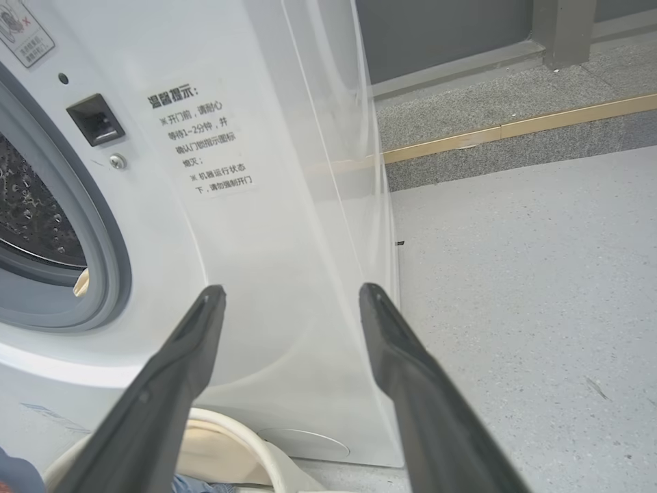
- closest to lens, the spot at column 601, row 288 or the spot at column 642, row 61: The spot at column 601, row 288
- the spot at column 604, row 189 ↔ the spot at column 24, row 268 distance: 1.03 m
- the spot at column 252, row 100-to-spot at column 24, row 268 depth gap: 0.24 m
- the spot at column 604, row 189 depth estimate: 0.76 m
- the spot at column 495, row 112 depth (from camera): 0.88 m
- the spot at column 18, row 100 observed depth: 0.17 m
